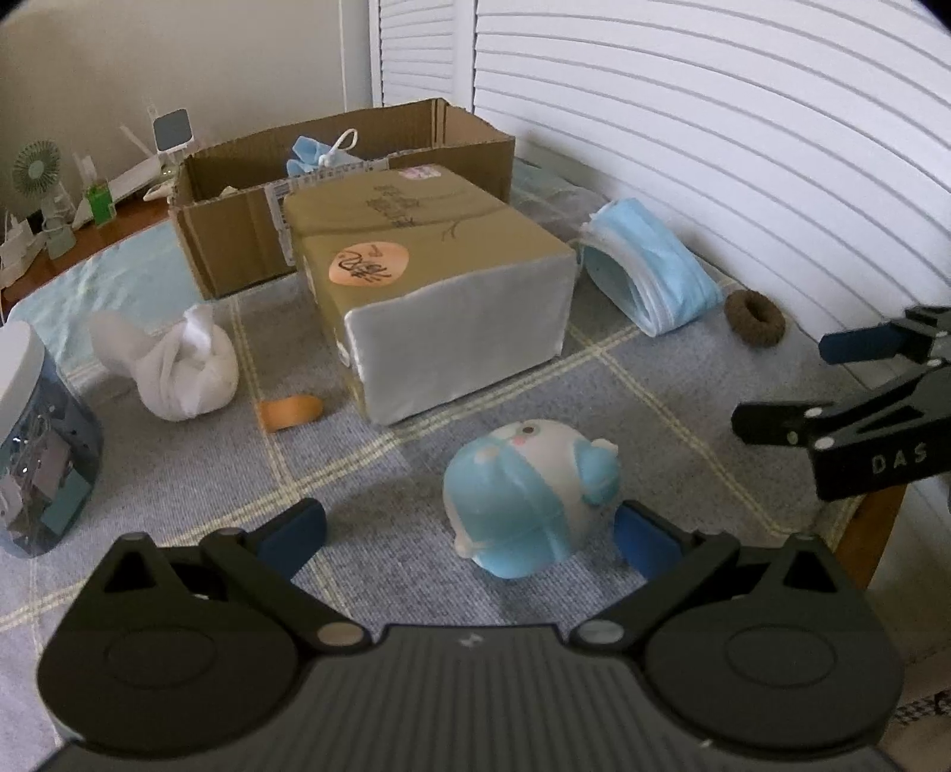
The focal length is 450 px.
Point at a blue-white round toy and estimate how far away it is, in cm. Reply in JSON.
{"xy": [523, 492], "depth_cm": 11.3}
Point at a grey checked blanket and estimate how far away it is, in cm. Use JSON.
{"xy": [661, 398], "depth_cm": 19.3}
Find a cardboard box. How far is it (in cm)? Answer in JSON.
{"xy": [440, 293], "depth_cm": 14.9}
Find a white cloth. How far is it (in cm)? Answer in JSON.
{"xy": [183, 373], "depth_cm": 17.0}
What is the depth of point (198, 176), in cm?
27.9
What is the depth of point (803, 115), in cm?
17.9
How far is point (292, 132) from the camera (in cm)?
29.9
